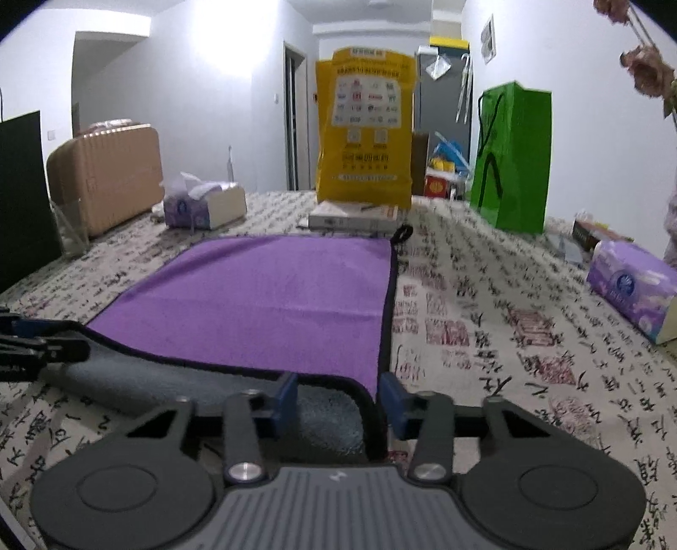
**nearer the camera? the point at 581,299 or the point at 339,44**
The point at 581,299.

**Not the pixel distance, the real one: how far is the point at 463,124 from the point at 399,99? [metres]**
Roughly 2.632 metres.

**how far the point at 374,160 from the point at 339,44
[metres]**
Roughly 4.677 metres.

